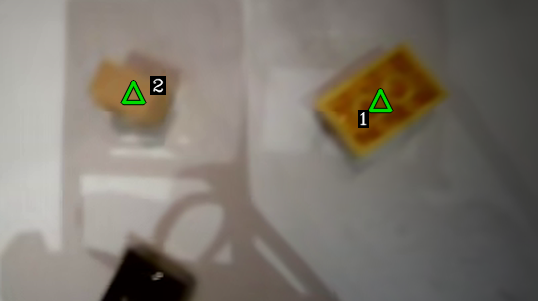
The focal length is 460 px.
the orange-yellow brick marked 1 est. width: 0.6 inches
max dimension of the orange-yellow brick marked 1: 1.0 inches
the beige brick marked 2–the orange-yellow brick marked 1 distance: 2.2 inches
